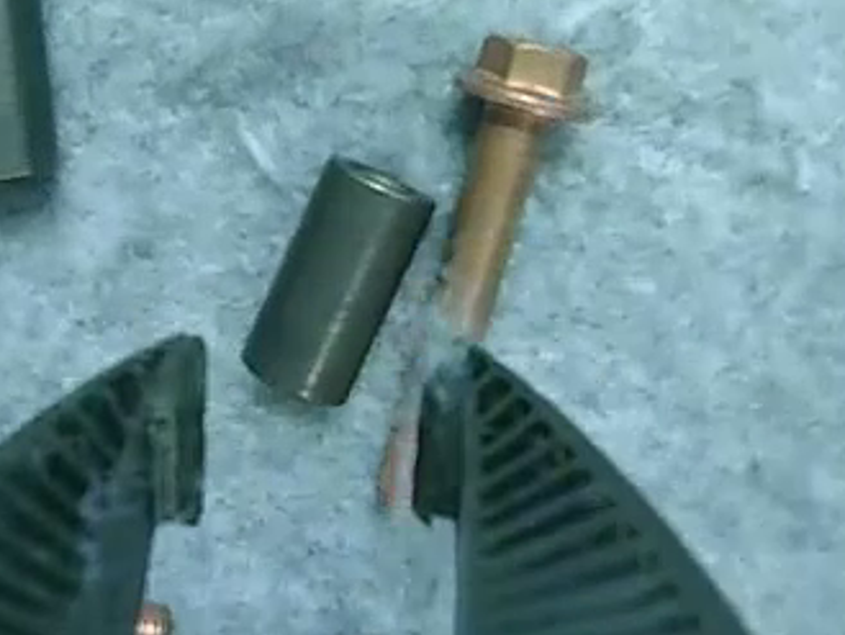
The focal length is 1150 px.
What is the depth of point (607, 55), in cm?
17.5
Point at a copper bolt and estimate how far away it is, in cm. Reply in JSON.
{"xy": [509, 173], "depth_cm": 16.8}
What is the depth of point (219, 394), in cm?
18.7
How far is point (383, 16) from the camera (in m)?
0.179
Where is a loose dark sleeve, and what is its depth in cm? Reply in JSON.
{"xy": [337, 281], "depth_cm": 16.8}
